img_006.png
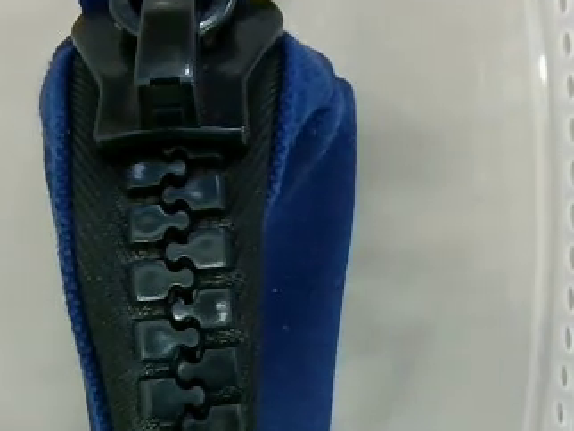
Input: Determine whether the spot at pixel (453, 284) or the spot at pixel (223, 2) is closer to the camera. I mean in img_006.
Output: The spot at pixel (223, 2).
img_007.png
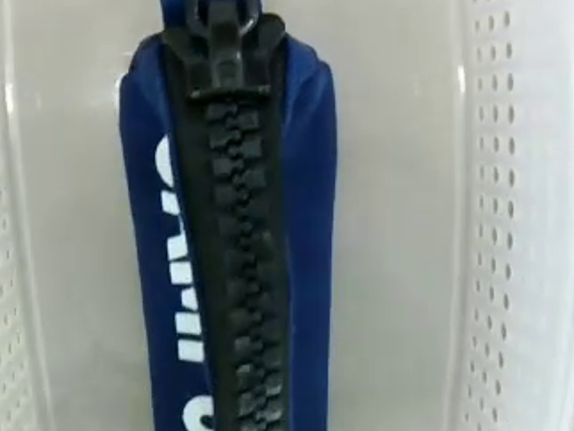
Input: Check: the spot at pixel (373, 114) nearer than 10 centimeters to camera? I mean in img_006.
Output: No.
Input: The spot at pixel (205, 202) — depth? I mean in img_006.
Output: About 7.5 centimeters.
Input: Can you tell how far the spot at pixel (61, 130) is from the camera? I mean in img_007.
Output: About 24.7 centimeters.
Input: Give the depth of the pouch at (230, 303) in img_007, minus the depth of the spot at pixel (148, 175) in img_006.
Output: 9.6 centimeters.
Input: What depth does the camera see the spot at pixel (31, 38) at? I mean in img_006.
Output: About 17.3 centimeters.
